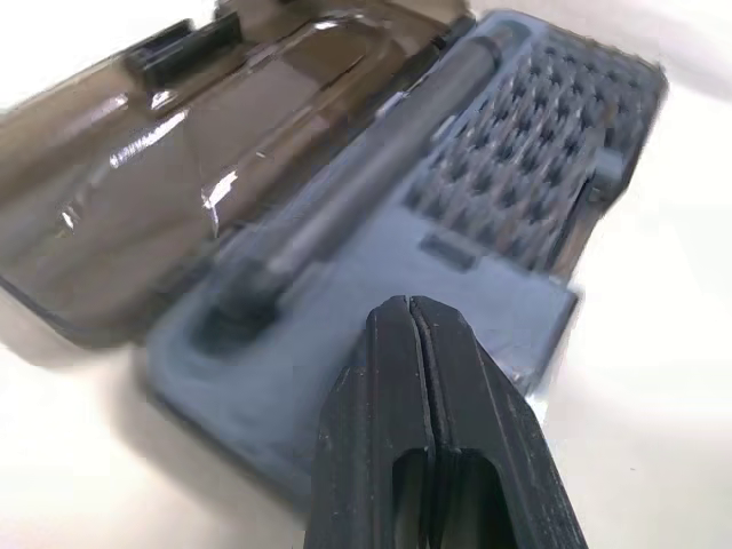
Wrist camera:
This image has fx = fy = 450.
Camera-to-point <142, 531> range?
Answer:
8.9 cm
Now find how far point <475, 287> is from point <571, 295>.
Answer:
2.8 cm
I want to know how far point <436, 79> is from the camera.
Answer:
17.6 cm
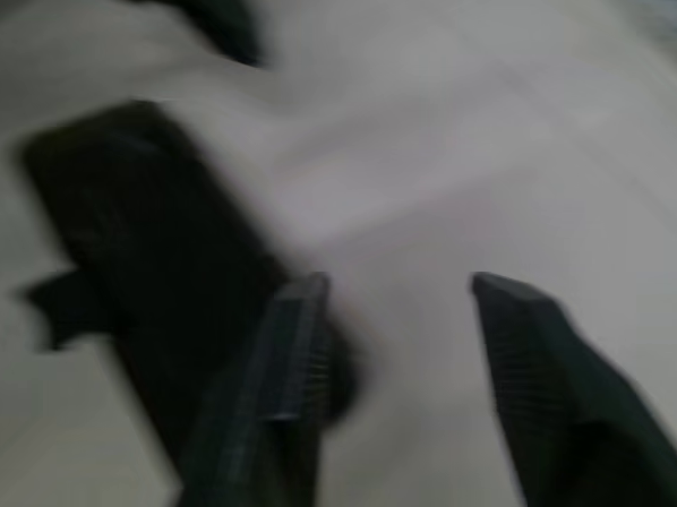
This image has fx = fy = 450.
Camera-to-point <286, 389> range?
Answer:
6.3 cm
Now find how far point <286, 389> is from point <536, 341>.
Answer:
4.0 cm
I want to know how far point <516, 447> is from the camera.
Answer:
7.8 cm
